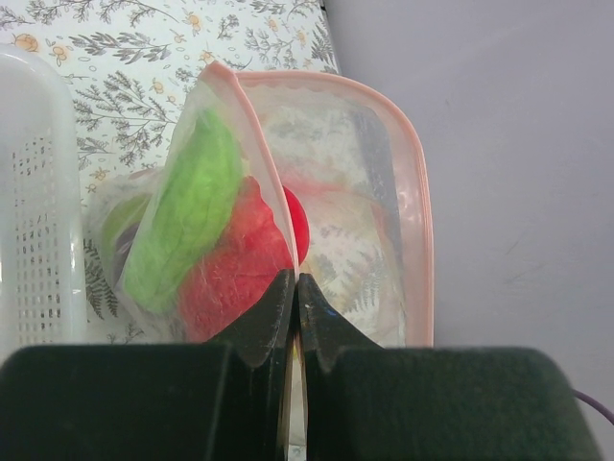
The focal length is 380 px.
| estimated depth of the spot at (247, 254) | 0.155 metres |
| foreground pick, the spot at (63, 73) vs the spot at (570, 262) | The spot at (63, 73) |
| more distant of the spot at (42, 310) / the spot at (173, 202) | The spot at (42, 310) |
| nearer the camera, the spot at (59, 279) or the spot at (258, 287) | The spot at (258, 287) |
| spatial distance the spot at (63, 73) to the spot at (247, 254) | 0.351 metres |
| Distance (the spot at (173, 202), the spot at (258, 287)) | 0.058 metres |
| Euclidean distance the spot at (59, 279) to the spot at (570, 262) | 0.605 metres |
